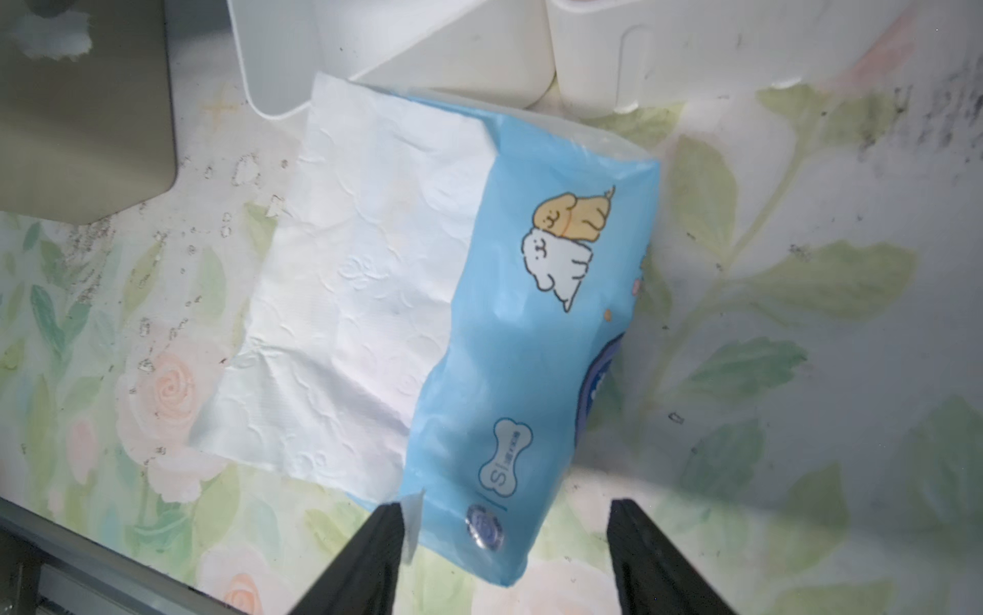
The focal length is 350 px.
Need to align with the light blue pack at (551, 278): what's my horizontal and vertical correction?
Answer: 1.6 cm right, 5.1 cm up
How far does the hand need to go straight ahead to be even with the light blue pack?
Answer: 3.7 cm
